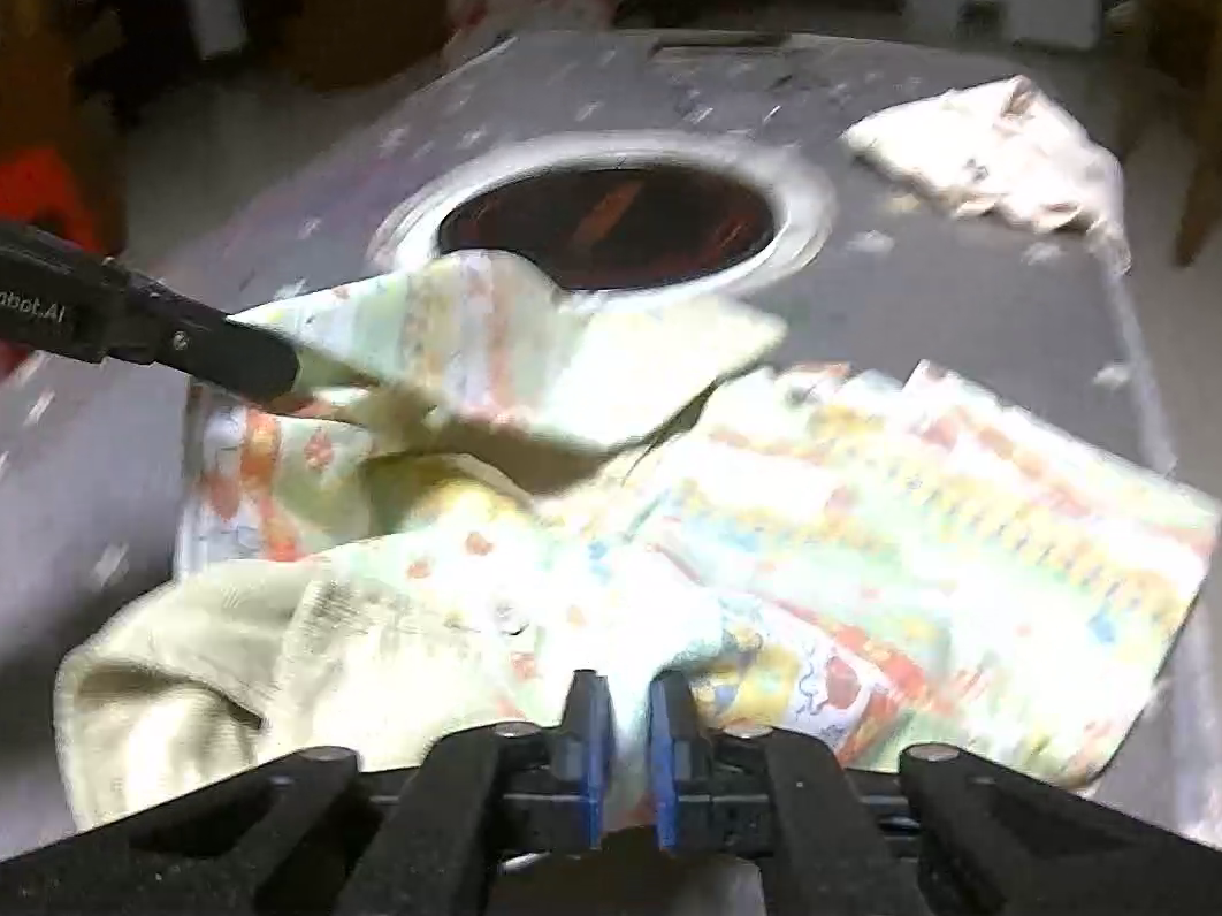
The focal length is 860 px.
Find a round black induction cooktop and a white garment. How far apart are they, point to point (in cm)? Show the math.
Round black induction cooktop: pixel (590, 224), depth ~ 56.3 cm
White garment: pixel (1000, 146), depth ~ 55.2 cm
Gap in the image plane ~ 30.8 cm
Depth gap = 56.3 - 55.2 = 1.1 cm
Total distance = sqrt(gap in the image plane**2 + depth gap**2) = sqrt(30.8**2 + 1.1**2) = 30.8 cm
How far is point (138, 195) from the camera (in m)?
2.88
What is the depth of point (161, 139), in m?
3.51
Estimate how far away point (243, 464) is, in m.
0.25
